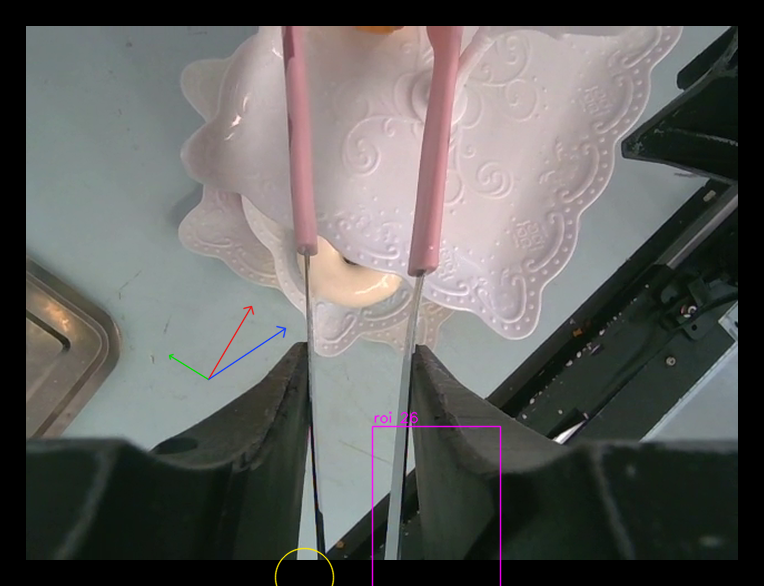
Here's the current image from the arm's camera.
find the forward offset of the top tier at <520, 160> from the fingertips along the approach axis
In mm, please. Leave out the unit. 86
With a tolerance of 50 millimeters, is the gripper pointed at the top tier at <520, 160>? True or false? false
